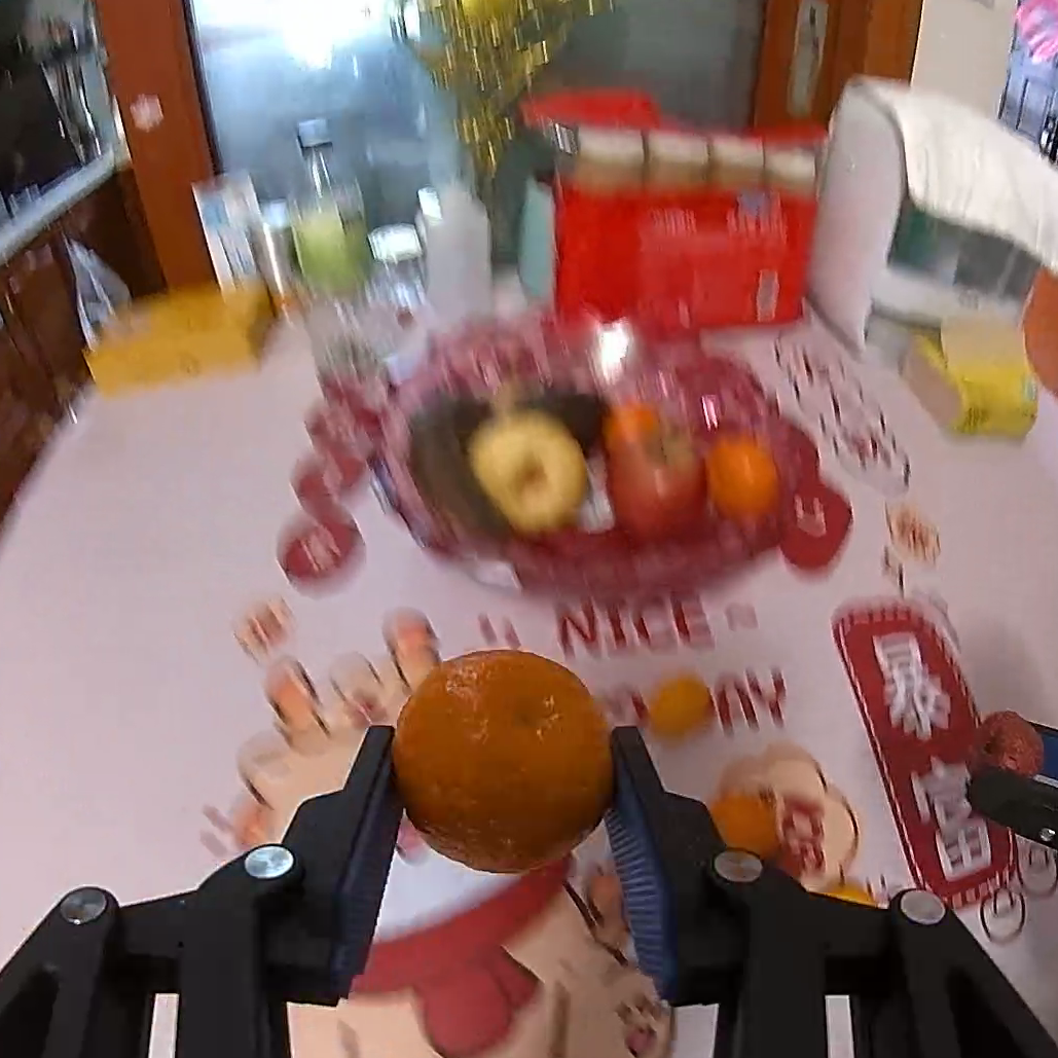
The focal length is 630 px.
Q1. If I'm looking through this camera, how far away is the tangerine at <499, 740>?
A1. The depth is 9.7 cm.

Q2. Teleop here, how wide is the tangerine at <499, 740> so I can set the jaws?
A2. 3.6 cm

